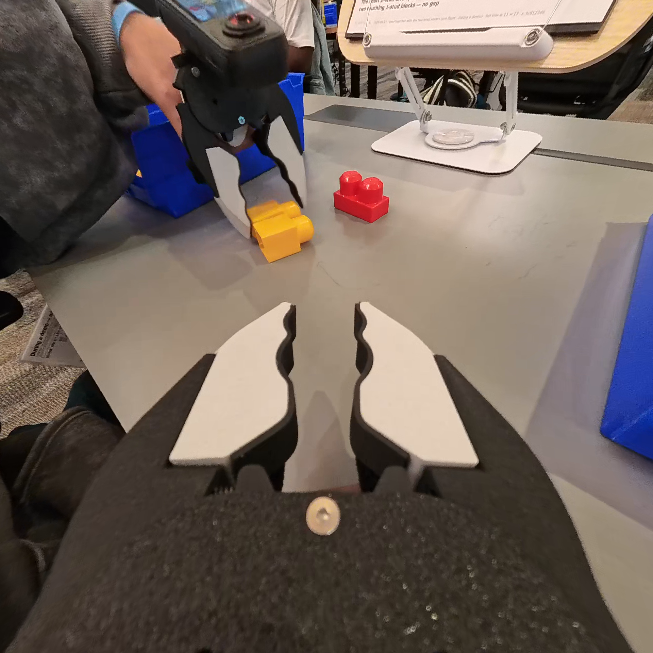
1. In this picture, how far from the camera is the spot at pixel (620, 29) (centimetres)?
23.4 cm
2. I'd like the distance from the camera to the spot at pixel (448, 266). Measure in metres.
0.263 m
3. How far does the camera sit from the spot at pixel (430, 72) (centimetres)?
229.5 cm
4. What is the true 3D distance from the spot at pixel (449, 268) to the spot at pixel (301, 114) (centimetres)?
37.5 cm
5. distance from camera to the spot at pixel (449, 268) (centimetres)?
26.0 cm
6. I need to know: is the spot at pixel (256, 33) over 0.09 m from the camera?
Yes
